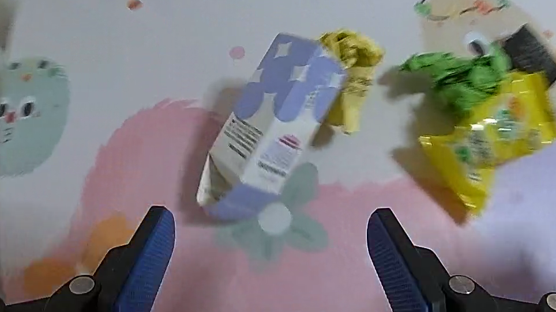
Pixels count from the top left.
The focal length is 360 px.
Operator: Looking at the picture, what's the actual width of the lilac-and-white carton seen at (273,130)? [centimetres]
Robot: 5.3 centimetres.
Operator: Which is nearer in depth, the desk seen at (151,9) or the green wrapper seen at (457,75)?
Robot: The green wrapper.
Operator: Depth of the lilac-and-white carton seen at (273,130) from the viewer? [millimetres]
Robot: 202 millimetres.
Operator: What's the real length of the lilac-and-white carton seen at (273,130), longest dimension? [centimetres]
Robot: 12.4 centimetres.
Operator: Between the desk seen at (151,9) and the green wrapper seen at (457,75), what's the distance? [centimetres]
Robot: 27.1 centimetres.
